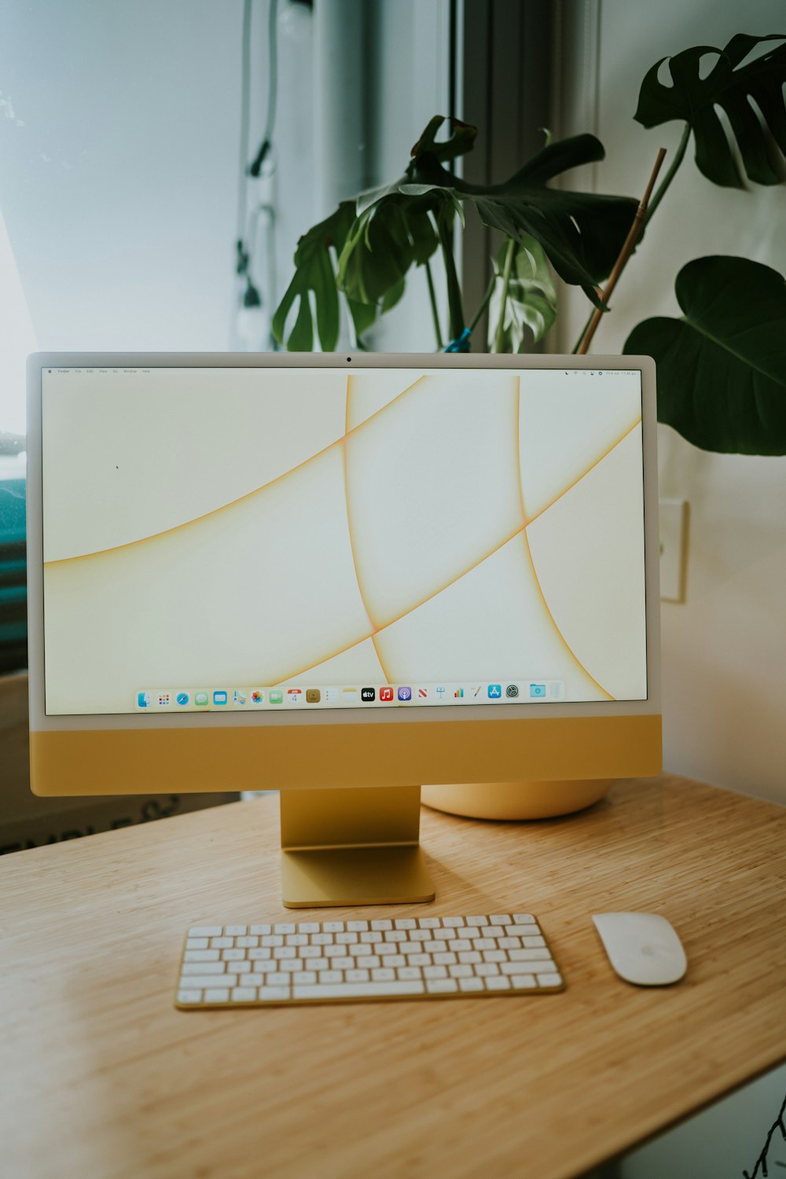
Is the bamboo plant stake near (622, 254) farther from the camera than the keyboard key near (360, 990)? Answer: yes
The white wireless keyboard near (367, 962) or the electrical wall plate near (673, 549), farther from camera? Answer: the electrical wall plate
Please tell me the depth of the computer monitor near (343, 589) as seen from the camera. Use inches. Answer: 38.5 inches
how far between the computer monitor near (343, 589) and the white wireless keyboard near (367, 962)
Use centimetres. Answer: 30.0 centimetres
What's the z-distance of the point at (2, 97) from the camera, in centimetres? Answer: 126.1 centimetres
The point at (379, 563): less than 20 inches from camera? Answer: no
